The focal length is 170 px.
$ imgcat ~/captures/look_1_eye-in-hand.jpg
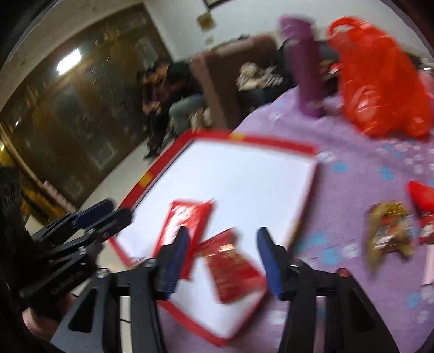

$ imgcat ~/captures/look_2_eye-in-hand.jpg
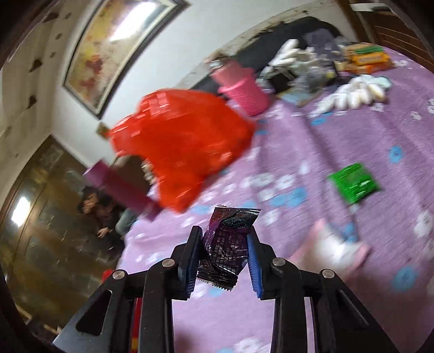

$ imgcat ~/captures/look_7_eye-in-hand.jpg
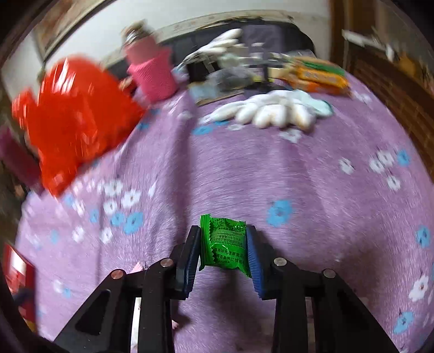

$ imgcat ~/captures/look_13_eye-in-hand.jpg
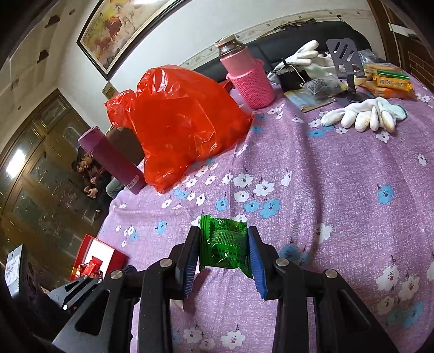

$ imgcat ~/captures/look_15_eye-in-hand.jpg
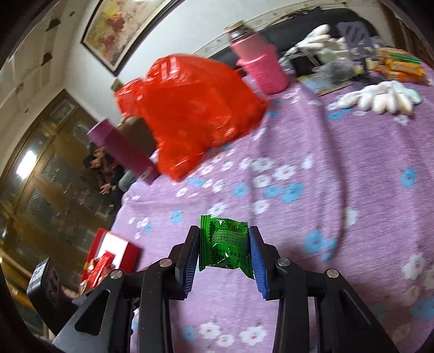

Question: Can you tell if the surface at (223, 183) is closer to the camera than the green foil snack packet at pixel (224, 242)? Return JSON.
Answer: {"value": false}

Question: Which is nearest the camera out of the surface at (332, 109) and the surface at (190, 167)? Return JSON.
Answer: {"value": "surface at (332, 109)"}

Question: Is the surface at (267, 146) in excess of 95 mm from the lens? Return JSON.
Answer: {"value": true}

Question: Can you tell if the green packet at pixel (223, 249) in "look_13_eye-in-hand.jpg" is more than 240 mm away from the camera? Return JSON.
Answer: {"value": false}

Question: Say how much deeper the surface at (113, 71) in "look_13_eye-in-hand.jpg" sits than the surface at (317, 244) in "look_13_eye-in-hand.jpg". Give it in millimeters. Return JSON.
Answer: {"value_mm": 1490}

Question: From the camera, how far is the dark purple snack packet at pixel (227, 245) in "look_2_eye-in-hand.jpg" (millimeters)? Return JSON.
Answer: {"value_mm": 102}

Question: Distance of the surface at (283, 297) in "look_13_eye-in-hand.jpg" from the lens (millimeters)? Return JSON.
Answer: {"value_mm": 51}

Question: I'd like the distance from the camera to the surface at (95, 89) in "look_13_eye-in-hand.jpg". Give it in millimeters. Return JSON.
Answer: {"value_mm": 1902}

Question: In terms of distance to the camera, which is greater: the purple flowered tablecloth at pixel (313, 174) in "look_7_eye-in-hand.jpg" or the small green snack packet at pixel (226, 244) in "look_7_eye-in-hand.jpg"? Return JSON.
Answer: {"value": "purple flowered tablecloth"}

